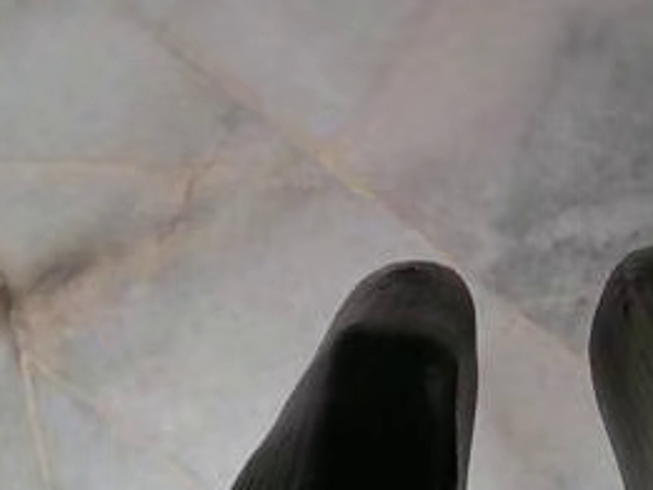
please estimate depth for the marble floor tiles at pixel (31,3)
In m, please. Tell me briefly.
Roughly 0.731m from the viewpoint.
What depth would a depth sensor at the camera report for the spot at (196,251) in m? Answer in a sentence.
It's roughly 0.711m from the lens.
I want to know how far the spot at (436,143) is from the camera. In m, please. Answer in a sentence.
I'd estimate 0.657m.
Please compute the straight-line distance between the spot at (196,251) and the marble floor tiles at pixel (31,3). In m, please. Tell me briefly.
~0.208m
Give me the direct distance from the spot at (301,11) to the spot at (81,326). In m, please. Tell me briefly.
roughly 0.269m
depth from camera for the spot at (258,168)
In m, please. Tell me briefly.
Around 0.693m.
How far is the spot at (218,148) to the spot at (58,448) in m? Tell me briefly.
Roughly 0.244m.
